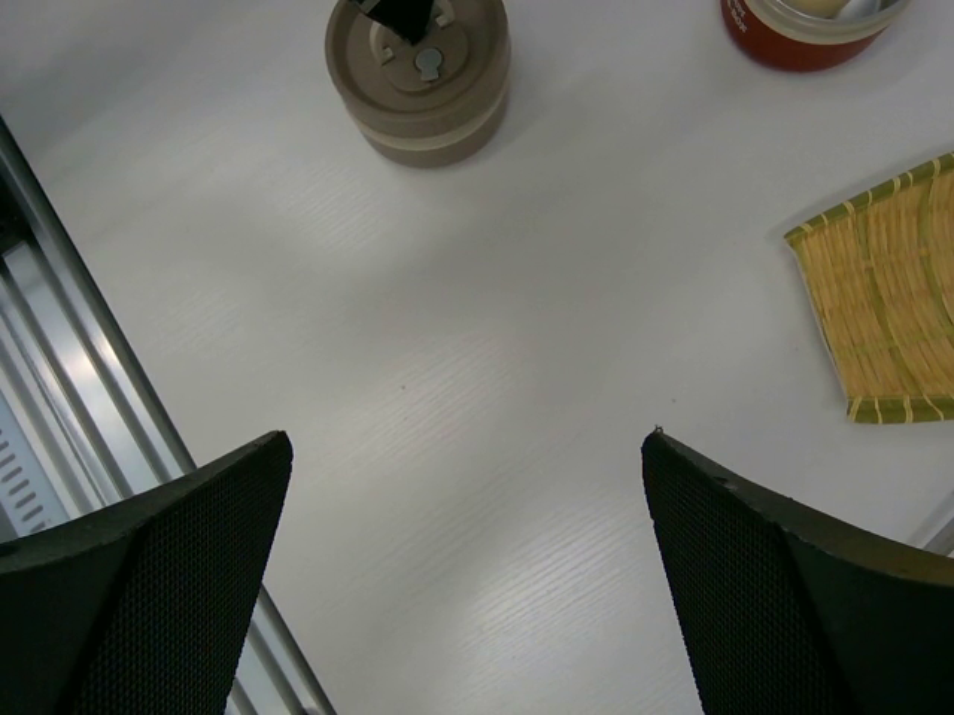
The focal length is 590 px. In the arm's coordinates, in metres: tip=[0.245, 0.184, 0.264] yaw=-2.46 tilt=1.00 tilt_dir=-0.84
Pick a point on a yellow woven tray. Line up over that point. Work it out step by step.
Yellow woven tray: at (875, 256)
Going straight down, the gripper lands at: (491, 438)
Offset right in the picture ≈ 0.247 m
Offset up in the picture ≈ 0.117 m
Picture right, in the arm's axes = (cos(yaw), sin(yaw)) = (cos(-2.46), sin(-2.46)) = (-0.777, -0.630)
Picture up, in the arm's axes = (-sin(yaw), cos(yaw)) = (0.630, -0.777)
Move = offset right * picture right + offset up * picture up = 0.247 * (-0.777, -0.630) + 0.117 * (0.630, -0.777) = (-0.118, -0.247) m
Goal = tip + move = (0.245, 0.184) + (-0.118, -0.247) = (0.127, -0.063) m
Distance to move = sqrt((-0.118)^2 + (-0.247)^2) = 0.274 m
Lined up already (within 0.02 m)? 0.274 >= 0.02, so no
